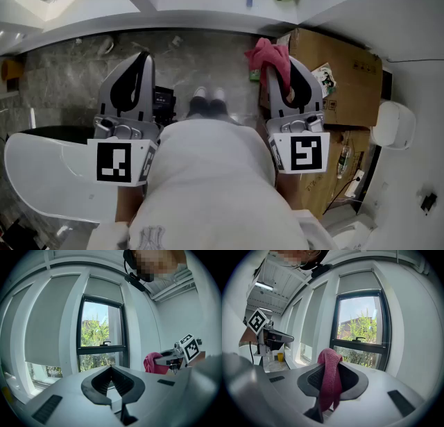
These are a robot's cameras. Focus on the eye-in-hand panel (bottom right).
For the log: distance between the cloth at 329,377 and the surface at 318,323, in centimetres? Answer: 59.6
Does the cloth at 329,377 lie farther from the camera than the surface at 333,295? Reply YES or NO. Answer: NO
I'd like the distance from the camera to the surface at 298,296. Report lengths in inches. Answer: 62.8
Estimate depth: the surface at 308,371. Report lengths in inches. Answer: 2.2
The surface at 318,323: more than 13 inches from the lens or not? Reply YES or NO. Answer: YES
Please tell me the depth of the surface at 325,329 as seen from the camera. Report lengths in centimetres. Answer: 65.8
